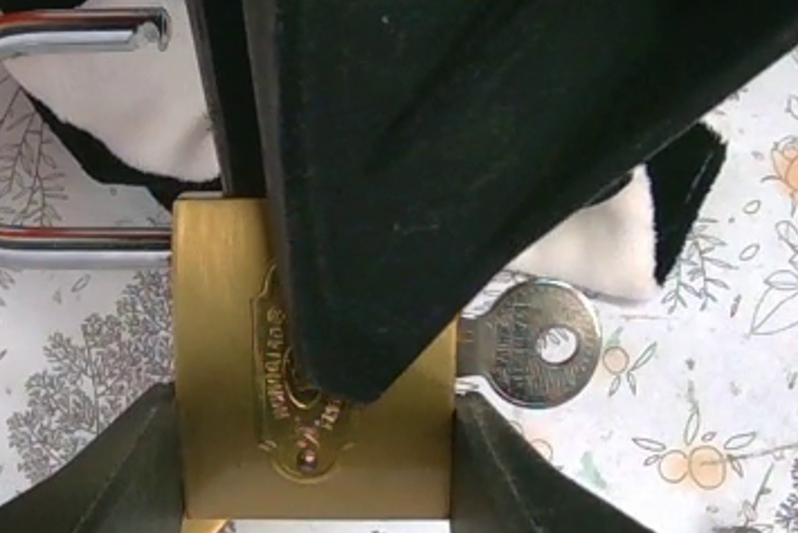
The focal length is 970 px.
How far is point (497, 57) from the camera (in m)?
0.100
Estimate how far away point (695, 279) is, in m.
0.310
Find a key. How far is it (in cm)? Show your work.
Pixel: (538, 313)
Edges: (529, 282), (529, 408)
Size in the image = 408 - 282 = 126 px
True size ≈ 4.0 cm
Depth = focal length × true size / size in the image = 970 × 4.0 / 126 = 30.8 cm
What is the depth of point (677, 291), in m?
0.309
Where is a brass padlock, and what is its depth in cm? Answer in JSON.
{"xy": [293, 455], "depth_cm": 13.7}
